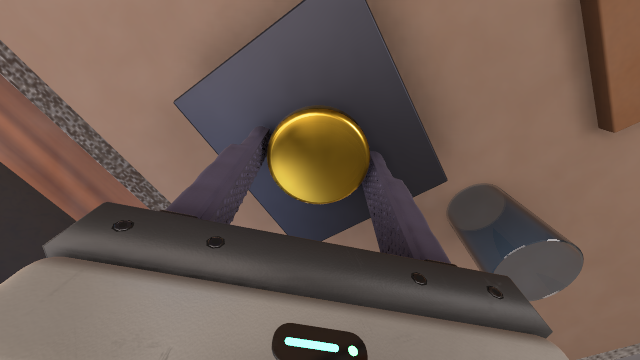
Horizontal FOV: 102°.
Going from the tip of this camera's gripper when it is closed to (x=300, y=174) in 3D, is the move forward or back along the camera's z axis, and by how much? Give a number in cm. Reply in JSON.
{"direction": "back", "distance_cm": 3.0}

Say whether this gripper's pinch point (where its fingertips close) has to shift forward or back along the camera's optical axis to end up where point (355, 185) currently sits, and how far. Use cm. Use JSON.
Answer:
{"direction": "back", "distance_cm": 2.7}

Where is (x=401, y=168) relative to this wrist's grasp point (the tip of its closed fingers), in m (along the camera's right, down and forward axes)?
(0.069, 0.012, 0.005)

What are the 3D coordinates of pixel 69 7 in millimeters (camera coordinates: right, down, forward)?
(-209, -144, 216)

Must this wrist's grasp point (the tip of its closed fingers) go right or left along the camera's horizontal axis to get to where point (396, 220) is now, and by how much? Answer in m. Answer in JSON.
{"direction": "right", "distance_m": 0.039}

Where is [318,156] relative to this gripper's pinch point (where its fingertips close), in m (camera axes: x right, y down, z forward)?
(0.002, 0.006, -0.036)

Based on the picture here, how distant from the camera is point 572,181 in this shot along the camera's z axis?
0.283 metres

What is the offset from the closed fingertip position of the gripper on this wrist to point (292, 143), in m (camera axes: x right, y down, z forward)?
(-0.015, -0.002, -0.040)

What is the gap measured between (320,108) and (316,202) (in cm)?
6.6

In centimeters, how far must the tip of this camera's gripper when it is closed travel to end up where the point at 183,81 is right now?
14.7

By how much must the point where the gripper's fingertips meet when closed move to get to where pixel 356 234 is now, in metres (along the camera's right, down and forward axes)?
(0.048, 0.089, 0.114)

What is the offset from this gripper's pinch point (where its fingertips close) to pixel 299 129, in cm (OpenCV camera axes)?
(-1.0, -1.0, -4.5)

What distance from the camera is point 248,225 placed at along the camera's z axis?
0.318 meters

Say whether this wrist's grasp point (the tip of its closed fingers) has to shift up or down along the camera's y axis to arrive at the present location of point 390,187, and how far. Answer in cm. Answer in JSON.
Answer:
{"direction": "down", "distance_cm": 2.6}

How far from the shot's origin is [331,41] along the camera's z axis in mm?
171

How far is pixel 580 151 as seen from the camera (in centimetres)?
26.7

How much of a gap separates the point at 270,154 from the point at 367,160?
6.4 centimetres

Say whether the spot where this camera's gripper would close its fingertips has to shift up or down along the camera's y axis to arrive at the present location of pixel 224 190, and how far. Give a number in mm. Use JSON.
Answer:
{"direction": "down", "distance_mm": 26}

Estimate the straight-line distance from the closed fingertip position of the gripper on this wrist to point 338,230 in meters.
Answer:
0.080

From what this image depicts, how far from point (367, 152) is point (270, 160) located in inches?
2.53
